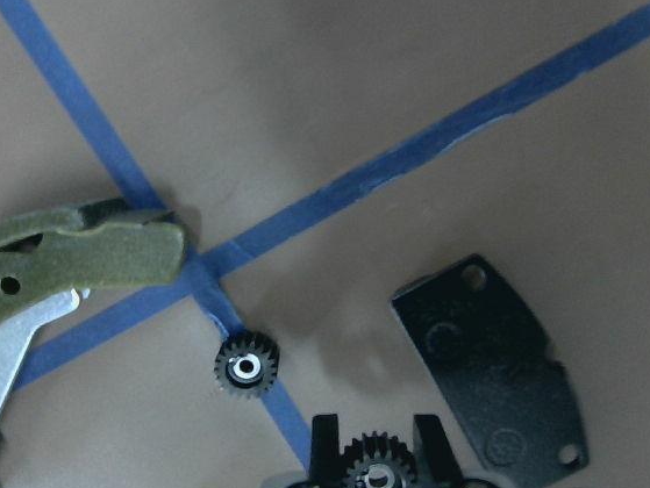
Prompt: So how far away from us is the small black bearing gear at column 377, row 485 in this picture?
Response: about 14.9 centimetres

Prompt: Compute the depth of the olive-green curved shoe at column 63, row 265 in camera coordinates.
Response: about 15.4 centimetres

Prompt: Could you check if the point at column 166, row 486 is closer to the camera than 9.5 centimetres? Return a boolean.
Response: false

